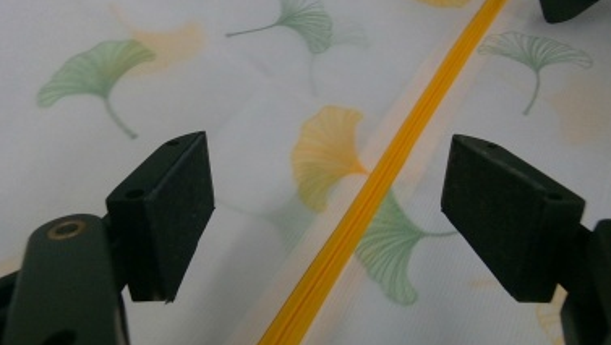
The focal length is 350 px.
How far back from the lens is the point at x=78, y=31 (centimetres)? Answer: 18.0
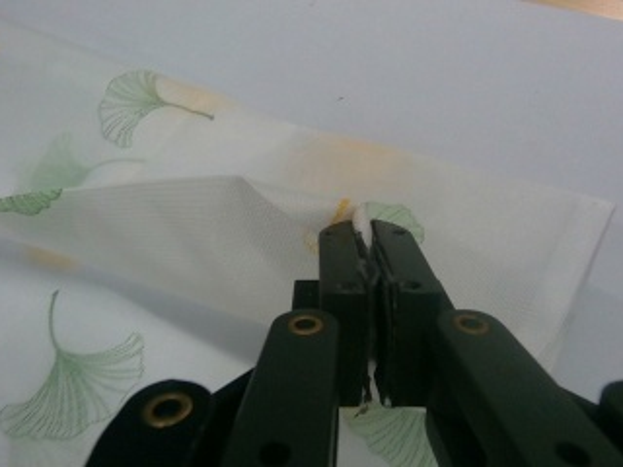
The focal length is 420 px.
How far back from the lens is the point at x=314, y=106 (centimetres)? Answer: 23.2
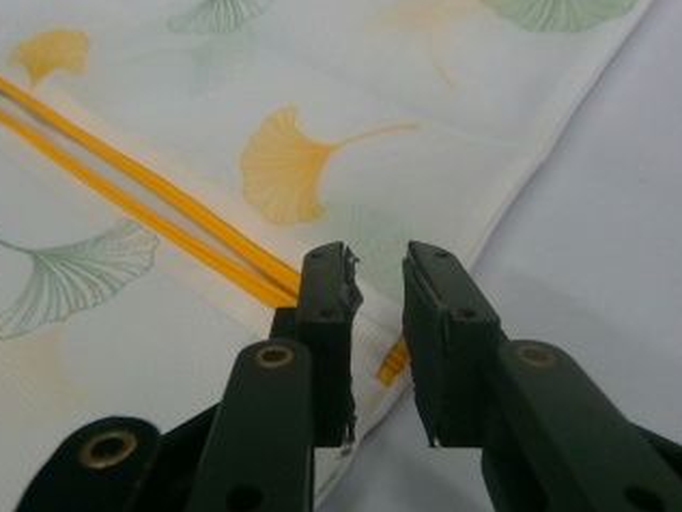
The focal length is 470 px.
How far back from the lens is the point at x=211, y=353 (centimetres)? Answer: 10.6
